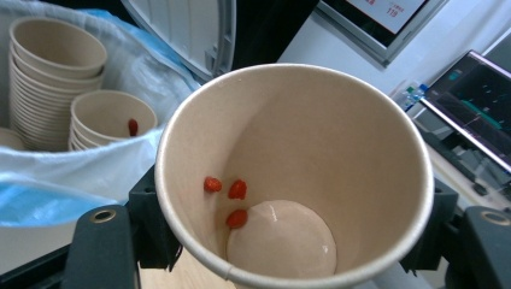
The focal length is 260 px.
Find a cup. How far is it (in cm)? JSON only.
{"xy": [362, 149], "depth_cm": 9.4}
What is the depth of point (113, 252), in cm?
5.4
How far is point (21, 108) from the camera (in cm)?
25.4
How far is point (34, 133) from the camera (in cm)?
26.9
